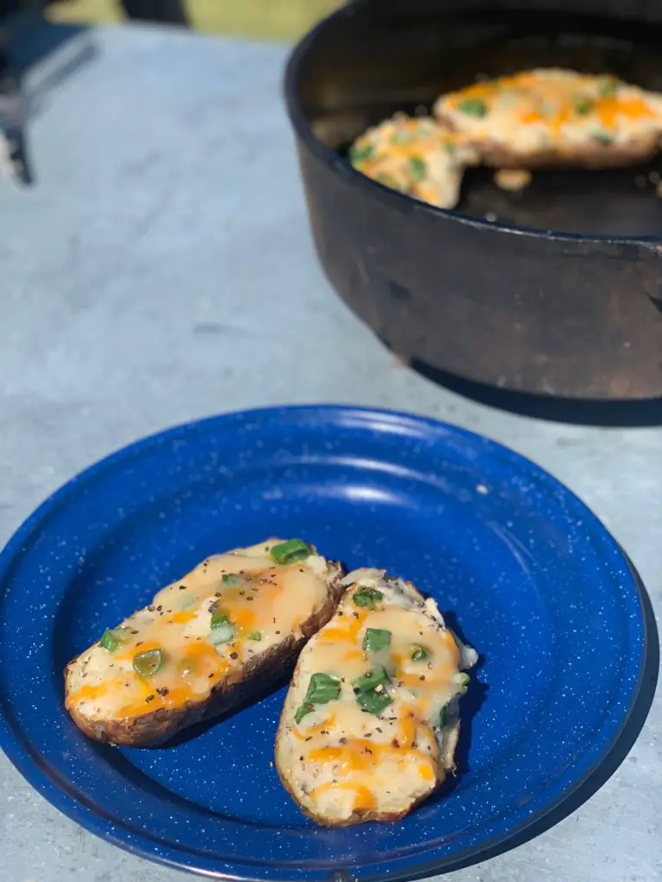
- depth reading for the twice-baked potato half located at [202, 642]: 584 mm
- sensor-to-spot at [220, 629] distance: 585 mm
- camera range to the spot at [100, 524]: 667 mm
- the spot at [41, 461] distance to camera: 743 mm
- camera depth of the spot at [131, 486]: 687 mm
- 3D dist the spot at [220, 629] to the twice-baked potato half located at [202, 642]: 8 mm
